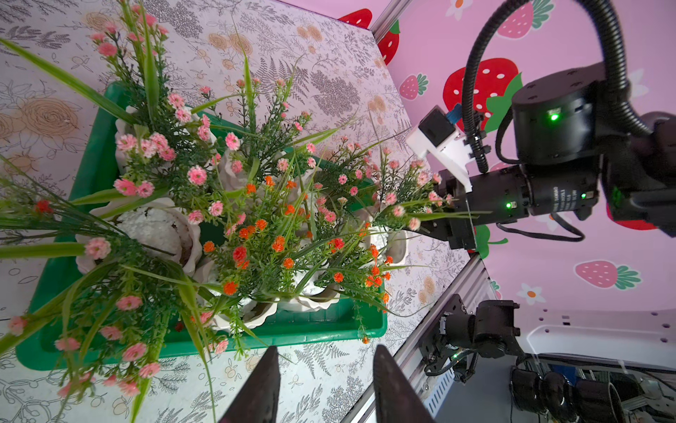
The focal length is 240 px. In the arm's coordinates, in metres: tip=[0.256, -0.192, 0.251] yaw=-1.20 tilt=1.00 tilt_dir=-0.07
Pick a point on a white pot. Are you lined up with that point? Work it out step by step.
White pot: at (177, 238)
Where the gripper would land, going straight down: (218, 334)
Offset right in the image ≈ -0.063 m
Offset up in the image ≈ 0.084 m
Image right, in the arm's axes = (cos(yaw), sin(yaw)) = (cos(-1.20), sin(-1.20)) = (0.362, -0.932)
Image up, in the arm's axes = (-sin(yaw), cos(yaw)) = (0.932, 0.362)
Move = offset right · image right + offset up · image up = -0.063 · (0.362, -0.932) + 0.084 · (0.932, 0.362) = (0.055, 0.089) m
New position = tip + move = (0.256, -0.192) + (0.055, 0.089) = (0.311, -0.103) m
Length of the move = √(0.055² + 0.089²) = 0.105 m
Lined up (within 0.02 m)? 0.105 ≥ 0.02, so no
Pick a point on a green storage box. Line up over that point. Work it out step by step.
Green storage box: at (287, 328)
Where the gripper would land, going straight down: (218, 334)
Offset right in the image ≈ 0.082 m
Offset up in the image ≈ 0.007 m
Image right, in the arm's axes = (cos(yaw), sin(yaw)) = (cos(-1.20), sin(-1.20)) = (0.362, -0.932)
Image up, in the arm's axes = (-sin(yaw), cos(yaw)) = (0.932, 0.362)
Move = offset right · image right + offset up · image up = 0.082 · (0.362, -0.932) + 0.007 · (0.932, 0.362) = (0.036, -0.074) m
New position = tip + move = (0.256, -0.192) + (0.036, -0.074) = (0.292, -0.266) m
Length of the move = √(0.036² + (-0.074)²) = 0.082 m
Already lined up (within 0.02 m)? 0.082 ≥ 0.02, so no
